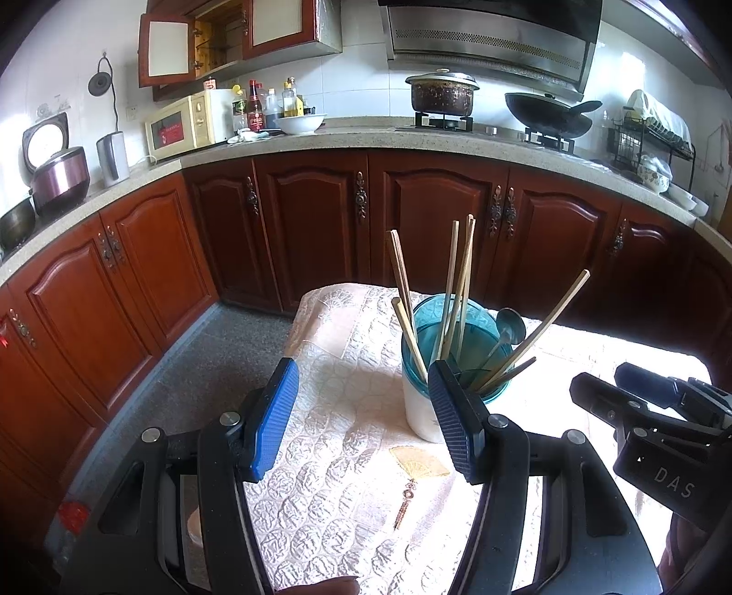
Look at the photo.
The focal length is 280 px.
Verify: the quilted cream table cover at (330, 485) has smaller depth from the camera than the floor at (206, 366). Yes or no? Yes
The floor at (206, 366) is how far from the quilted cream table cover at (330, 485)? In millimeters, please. About 1016 mm
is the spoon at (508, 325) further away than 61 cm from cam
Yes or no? No
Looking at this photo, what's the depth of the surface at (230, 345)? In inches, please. About 45.7 in
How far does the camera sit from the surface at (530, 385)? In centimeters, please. About 34.6 cm
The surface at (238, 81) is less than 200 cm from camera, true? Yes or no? Yes
